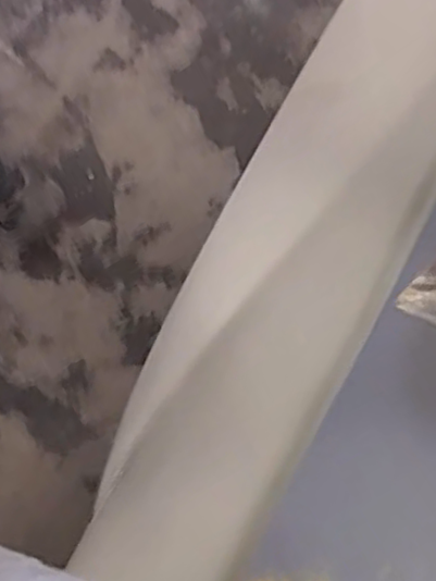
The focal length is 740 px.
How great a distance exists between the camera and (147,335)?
1.136 metres

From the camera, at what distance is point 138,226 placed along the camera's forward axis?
3.913ft

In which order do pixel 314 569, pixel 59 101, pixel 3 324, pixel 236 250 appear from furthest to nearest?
pixel 59 101, pixel 3 324, pixel 236 250, pixel 314 569

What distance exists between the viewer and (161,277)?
117.1 centimetres

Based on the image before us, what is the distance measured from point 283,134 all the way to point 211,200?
0.671m

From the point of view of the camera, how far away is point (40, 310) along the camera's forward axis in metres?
1.142

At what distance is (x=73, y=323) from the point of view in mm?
1140

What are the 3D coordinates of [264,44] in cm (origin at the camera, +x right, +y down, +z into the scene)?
(7.9, -42.5, 129.5)

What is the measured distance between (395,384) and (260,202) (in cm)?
27.1

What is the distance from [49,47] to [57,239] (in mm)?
352

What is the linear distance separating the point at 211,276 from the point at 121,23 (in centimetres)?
88.1

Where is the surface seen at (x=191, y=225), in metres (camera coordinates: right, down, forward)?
(-0.043, -0.105, 1.200)

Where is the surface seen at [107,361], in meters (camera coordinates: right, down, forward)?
(-0.172, 0.110, 1.127)

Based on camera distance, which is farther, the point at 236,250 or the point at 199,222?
the point at 199,222

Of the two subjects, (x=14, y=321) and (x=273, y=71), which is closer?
(x=14, y=321)

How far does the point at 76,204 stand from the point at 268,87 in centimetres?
38.4

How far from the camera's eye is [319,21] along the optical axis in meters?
1.309

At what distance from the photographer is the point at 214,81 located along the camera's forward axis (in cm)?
127.1

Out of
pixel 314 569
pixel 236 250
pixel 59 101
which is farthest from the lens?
pixel 59 101

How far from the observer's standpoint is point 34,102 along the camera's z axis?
122.6 cm

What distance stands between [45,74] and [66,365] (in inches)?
19.73

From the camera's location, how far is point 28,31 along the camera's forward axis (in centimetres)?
126.4

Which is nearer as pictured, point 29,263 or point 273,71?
point 29,263
